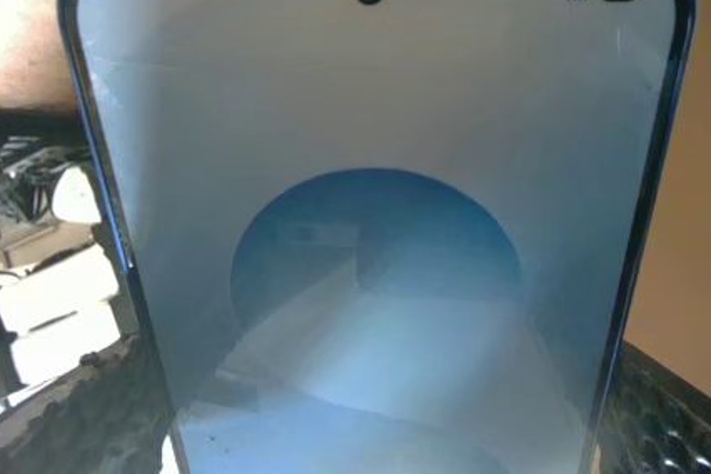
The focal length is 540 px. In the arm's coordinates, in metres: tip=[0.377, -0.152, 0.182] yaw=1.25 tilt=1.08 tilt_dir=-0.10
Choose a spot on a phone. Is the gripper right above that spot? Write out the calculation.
Phone: at (378, 107)
Where the gripper would land: (386, 366)
Error right in the picture ≈ 0.013 m
Error up in the picture ≈ 0.030 m
Picture right, in the arm's axes = (cos(yaw), sin(yaw)) = (cos(1.25), sin(1.25)) = (0.315, 0.949)
Picture up, in the arm's axes = (-sin(yaw), cos(yaw)) = (-0.949, 0.315)
Move = error right × picture right + error up × picture up = 0.013 × (0.315, 0.949) + 0.030 × (-0.949, 0.315) = (-0.024, 0.022) m
Target = tip + move = (0.377, -0.152) + (-0.024, 0.022) = (0.353, -0.130) m
Distance to move = √((-0.024)² + 0.022²) = 0.033 m
Lined up (within 0.02 m)? 0.033 ≥ 0.02, so no
